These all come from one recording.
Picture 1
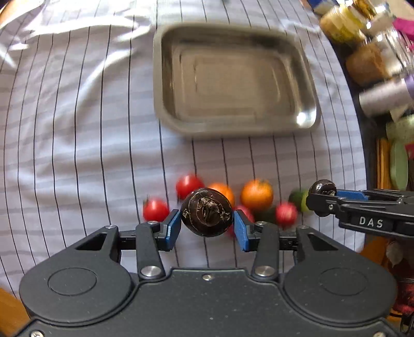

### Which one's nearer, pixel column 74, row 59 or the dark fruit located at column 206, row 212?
the dark fruit located at column 206, row 212

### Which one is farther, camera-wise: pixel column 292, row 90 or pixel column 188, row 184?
pixel column 292, row 90

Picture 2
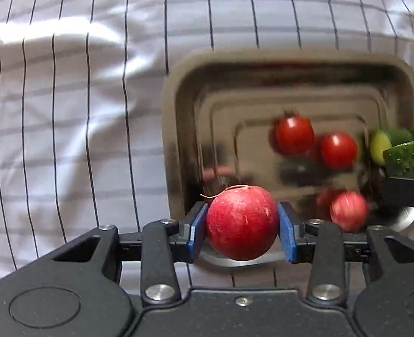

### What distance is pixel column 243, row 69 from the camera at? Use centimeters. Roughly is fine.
23 cm

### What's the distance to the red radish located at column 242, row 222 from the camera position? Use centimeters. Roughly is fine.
13 cm

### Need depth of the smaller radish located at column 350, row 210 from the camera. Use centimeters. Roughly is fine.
23 cm

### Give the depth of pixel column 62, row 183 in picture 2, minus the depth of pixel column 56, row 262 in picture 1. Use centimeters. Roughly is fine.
20 cm

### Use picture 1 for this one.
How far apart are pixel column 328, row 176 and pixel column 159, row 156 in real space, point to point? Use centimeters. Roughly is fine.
29 cm

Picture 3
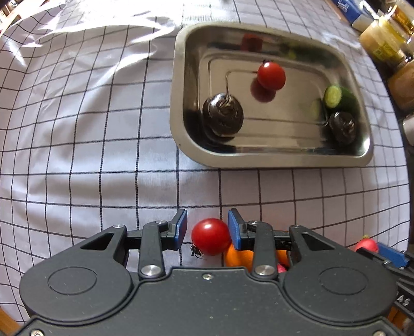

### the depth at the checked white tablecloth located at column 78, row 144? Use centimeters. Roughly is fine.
18 cm

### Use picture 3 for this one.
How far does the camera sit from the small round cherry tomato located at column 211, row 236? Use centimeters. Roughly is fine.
16 cm

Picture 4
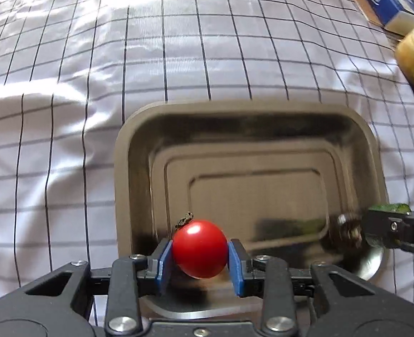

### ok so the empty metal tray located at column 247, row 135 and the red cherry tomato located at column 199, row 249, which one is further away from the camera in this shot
the empty metal tray

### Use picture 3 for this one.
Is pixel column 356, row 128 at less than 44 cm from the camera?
yes

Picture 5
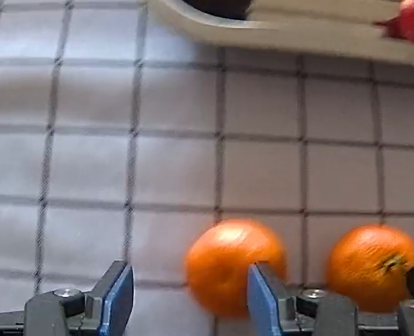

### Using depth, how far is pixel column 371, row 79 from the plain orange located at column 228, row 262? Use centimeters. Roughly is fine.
13 cm

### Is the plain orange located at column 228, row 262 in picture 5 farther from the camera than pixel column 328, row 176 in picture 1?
no

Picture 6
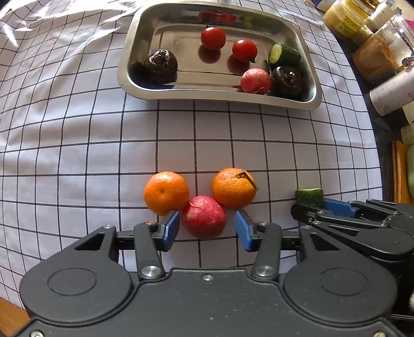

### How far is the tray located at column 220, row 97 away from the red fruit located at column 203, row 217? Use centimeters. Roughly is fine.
12 cm

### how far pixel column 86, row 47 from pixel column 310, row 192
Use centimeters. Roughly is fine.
36 cm

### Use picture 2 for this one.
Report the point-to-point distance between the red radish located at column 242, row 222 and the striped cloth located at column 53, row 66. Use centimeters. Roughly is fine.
25 cm

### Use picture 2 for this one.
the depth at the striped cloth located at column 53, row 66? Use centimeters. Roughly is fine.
25 cm

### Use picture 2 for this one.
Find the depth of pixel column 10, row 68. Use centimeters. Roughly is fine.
25 cm

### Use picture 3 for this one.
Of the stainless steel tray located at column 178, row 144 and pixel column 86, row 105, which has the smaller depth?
the stainless steel tray located at column 178, row 144

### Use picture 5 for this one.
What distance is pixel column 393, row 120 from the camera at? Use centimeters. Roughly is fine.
23 cm

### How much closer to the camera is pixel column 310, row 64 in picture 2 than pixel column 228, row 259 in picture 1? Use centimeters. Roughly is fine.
4 cm

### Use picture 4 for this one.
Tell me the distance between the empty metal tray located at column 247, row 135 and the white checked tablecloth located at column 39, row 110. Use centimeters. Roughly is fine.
22 cm

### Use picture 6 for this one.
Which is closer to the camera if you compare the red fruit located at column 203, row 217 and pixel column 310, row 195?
the red fruit located at column 203, row 217

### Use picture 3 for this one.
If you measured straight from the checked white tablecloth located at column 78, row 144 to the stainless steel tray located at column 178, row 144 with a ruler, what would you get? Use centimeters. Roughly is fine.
13 cm

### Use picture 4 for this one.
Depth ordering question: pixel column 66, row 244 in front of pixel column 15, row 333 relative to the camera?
no

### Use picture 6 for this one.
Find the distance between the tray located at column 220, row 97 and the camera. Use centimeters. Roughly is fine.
19 cm

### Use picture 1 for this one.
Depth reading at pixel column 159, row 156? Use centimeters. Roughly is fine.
24 cm

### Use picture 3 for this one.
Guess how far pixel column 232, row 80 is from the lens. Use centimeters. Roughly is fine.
21 cm

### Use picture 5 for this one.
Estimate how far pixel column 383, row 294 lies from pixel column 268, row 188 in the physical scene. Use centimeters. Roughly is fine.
7 cm

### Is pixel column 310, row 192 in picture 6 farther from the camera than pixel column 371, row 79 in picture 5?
no

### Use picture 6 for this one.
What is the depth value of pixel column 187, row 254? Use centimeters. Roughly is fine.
19 cm

